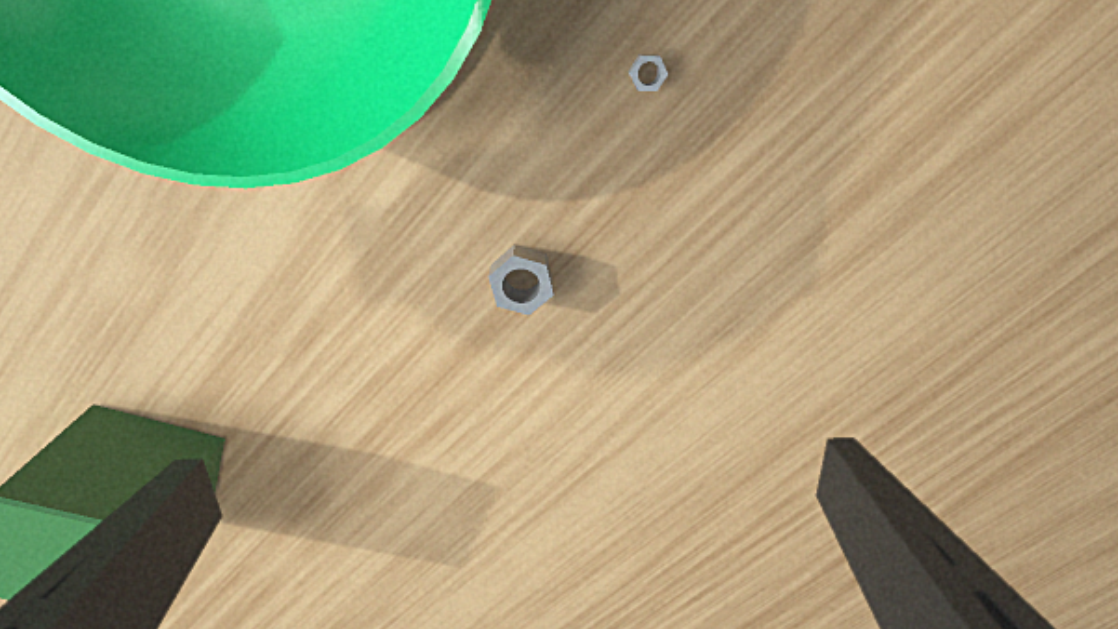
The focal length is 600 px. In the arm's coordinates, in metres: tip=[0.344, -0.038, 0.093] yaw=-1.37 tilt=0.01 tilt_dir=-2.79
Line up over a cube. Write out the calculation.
Cube: pixel (82, 486)
Spot straight below the gripper: (536, 221)
Offset right in the image: about -0.149 m
Offset up in the image: about -0.074 m
Image right, in the arm's axes = (cos(yaw), sin(yaw)) = (cos(-1.37), sin(-1.37)) = (0.199, -0.980)
Image up, in the arm's axes = (-sin(yaw), cos(yaw)) = (0.980, 0.199)
Move = offset right * image right + offset up * image up = -0.149 * (0.199, -0.980) + (-0.074) * (0.980, 0.199) = (-0.102, 0.131) m
Goal = tip + move = (0.344, -0.038) + (-0.102, 0.131) = (0.242, 0.093) m
Length of the move = sqrt((-0.102)^2 + 0.131^2) = 0.166 m
Lined up already (within 0.02 m)? 0.166 >= 0.02, so no
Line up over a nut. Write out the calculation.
Nut: pixel (516, 294)
Spot straight below the gripper: (536, 221)
Offset right in the image: about -0.008 m
Offset up in the image: about -0.025 m
Image right, in the arm's axes = (cos(yaw), sin(yaw)) = (cos(-1.37), sin(-1.37)) = (0.199, -0.980)
Image up, in the arm's axes = (-sin(yaw), cos(yaw)) = (0.980, 0.199)
Move = offset right * image right + offset up * image up = -0.008 * (0.199, -0.980) + (-0.025) * (0.980, 0.199) = (-0.026, 0.003) m
Goal = tip + move = (0.344, -0.038) + (-0.026, 0.003) = (0.318, -0.035) m
Length of the move = sqrt((-0.026)^2 + 0.003^2) = 0.026 m
Lined up already (within 0.02 m)? 0.026 >= 0.02, so no
